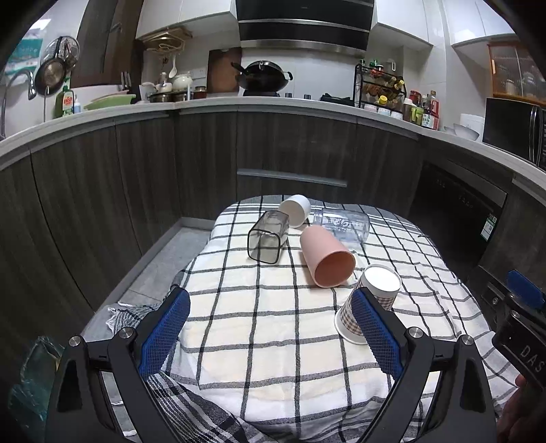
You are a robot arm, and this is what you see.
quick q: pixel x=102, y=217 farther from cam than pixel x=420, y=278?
Yes
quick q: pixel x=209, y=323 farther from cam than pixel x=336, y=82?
No
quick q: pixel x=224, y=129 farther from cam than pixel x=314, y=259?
Yes
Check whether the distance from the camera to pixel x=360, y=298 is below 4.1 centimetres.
No
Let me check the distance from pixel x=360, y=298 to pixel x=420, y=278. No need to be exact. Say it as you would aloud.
Thirty-seven centimetres
